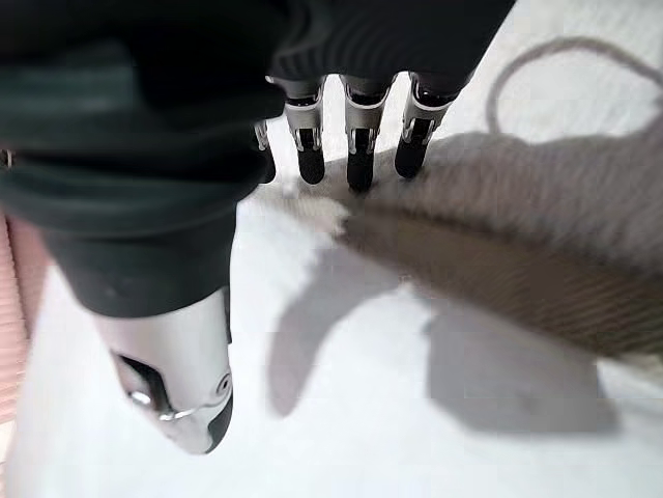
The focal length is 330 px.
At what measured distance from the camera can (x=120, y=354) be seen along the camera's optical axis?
0.221 ft

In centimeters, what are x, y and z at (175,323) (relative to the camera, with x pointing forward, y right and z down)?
(6.6, -2.8, 1.2)

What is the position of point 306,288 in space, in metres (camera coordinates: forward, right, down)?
(0.174, -0.005, 0.013)

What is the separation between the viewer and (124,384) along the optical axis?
73mm

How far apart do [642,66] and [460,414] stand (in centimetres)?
15.9

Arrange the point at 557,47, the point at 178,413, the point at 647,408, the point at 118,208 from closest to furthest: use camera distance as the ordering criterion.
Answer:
the point at 118,208, the point at 178,413, the point at 647,408, the point at 557,47

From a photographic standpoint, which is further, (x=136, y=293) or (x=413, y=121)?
(x=413, y=121)

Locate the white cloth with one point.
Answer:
[414, 415]

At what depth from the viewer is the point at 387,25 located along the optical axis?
0.06 metres

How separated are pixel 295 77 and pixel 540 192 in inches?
4.65

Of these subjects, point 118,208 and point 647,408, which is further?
point 647,408

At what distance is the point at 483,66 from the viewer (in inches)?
6.26

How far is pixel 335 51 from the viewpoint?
67mm

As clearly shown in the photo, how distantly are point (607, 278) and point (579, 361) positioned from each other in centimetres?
3.2

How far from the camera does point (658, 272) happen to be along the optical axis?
11.4 cm

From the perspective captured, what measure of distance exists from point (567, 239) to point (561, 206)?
1.4 cm

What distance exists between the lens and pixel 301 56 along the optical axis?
0.218 ft

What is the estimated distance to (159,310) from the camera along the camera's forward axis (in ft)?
0.21
